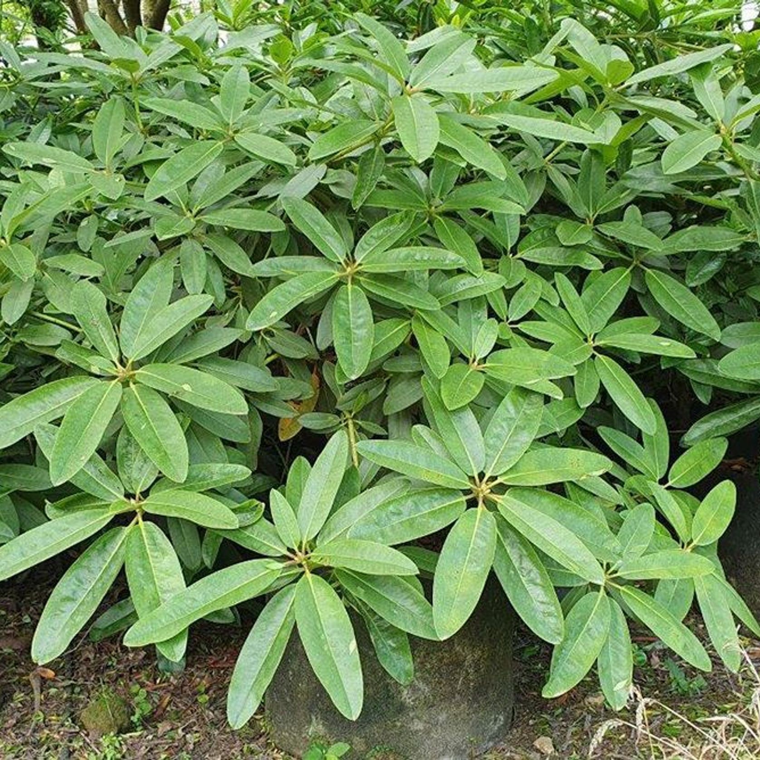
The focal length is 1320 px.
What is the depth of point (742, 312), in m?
1.468
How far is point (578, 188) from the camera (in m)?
1.414
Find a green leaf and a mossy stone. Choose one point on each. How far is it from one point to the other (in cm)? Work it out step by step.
Green leaf: at (204, 600), depth ≈ 112.6 cm
Mossy stone: at (105, 713), depth ≈ 153.3 cm
Difference across the image ≈ 26.1 cm
Depth difference = 153.3 - 112.6 = 40.7 cm
Straight-line distance = sqrt(difference across the image^2 + depth difference^2) = sqrt(26.1^2 + 40.7^2) = 48.3 cm
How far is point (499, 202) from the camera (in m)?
1.280
